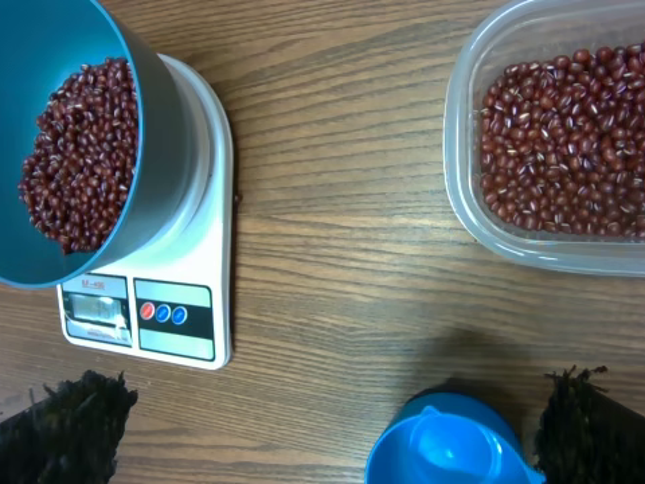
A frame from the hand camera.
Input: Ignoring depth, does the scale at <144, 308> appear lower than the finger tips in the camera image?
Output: No.
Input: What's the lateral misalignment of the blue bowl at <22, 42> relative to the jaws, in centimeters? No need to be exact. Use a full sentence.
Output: The side-to-side move that centers the gripper on the blue bowl at <22, 42> is 20 cm to the left.
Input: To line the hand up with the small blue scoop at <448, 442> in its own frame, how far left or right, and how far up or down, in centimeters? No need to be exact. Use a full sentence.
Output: Move the gripper 7 cm to the right and 15 cm down.
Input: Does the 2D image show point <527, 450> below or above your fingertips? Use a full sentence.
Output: Point <527, 450> appears below the fingertips in the 2D image.
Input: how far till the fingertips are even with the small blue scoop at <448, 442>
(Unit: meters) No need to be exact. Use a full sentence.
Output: Projected onto the approach axis, the distance from the fingertips to the small blue scoop at <448, 442> comes to 0.12 m.
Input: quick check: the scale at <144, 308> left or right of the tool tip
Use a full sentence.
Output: To center on the scale at <144, 308>, the arm must translate left.
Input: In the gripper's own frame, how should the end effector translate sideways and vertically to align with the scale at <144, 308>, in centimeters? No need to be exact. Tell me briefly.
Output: You'd move 14 cm to the left and 11 cm down.
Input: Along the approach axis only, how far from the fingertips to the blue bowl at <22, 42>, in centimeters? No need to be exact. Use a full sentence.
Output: The approach depth from the fingertips to the blue bowl at <22, 42> is about 22 cm.
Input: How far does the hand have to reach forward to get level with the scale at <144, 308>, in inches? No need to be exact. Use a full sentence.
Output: The scale at <144, 308> lies ahead of the gripper tips, along the gripper axis, by 8 in.
